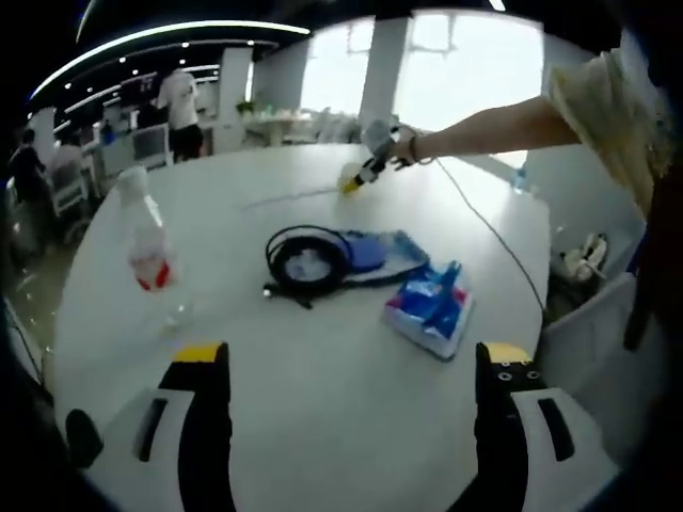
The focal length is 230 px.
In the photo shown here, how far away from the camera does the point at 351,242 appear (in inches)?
14.62

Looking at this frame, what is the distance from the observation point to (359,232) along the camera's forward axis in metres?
0.407

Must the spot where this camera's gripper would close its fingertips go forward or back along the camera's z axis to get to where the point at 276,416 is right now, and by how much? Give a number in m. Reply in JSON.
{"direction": "forward", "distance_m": 0.026}

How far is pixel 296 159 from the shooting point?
2.713 feet

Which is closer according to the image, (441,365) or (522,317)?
(441,365)

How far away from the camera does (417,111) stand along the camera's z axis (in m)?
2.298

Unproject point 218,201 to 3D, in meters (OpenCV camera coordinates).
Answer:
(-0.308, -0.115, 0.456)

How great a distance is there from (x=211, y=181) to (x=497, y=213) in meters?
0.963

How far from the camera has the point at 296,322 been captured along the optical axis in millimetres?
242

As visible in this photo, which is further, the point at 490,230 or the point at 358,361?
the point at 490,230

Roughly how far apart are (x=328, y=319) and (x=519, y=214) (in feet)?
3.151

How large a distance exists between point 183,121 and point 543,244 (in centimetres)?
294.7

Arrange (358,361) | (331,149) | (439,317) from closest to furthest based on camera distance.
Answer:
(358,361)
(439,317)
(331,149)

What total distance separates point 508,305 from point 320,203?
0.441 m

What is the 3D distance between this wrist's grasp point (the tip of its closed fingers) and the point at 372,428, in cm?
11.4

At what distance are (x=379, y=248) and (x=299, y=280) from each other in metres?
0.150

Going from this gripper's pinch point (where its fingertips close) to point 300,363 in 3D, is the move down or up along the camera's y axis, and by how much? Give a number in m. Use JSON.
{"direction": "down", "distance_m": 0.062}

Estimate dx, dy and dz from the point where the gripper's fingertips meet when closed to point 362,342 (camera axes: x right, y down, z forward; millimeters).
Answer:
(16, 51, 108)

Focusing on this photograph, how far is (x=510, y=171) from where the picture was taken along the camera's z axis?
1752 mm

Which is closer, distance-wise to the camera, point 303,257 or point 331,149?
point 303,257

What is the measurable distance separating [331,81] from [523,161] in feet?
10.719

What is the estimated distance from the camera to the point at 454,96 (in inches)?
74.73

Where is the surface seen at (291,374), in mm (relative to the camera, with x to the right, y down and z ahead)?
(-56, 120, 189)

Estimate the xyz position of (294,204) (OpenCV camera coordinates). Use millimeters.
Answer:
(-125, -102, 488)

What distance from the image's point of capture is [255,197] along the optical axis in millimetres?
490

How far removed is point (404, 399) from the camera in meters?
0.181

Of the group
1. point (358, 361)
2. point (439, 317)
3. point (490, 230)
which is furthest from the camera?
point (490, 230)
